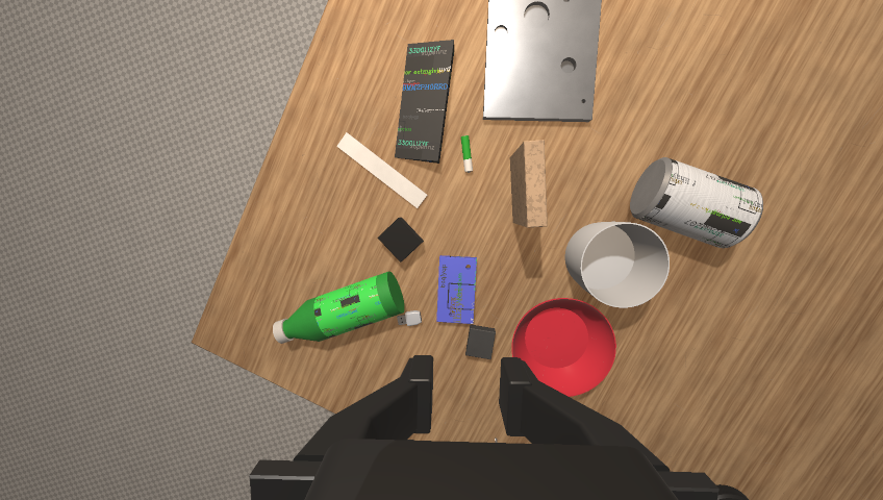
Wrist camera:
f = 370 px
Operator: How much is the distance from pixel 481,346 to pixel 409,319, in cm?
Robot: ~10.1 centimeters
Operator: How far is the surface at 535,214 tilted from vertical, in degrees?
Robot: ~90°
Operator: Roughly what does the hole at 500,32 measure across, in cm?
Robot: ~1.6 centimeters
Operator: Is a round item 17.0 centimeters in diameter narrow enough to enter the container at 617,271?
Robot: no
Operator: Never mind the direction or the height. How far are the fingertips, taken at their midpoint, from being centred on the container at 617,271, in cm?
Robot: ~17.1 centimeters
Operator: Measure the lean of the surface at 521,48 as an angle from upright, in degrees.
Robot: ~90°
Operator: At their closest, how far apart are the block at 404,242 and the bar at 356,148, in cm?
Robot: ~2.2 centimeters
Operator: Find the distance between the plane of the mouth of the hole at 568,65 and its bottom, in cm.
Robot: ~1.1 centimeters
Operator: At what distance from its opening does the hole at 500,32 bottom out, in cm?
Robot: ~0.5 centimeters
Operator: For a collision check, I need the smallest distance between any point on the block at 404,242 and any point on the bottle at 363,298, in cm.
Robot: ~1.9 centimeters
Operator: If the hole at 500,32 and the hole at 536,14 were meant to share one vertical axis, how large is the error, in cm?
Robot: ~4.5 centimeters
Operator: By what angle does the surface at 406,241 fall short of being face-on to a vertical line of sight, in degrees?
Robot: ~0°
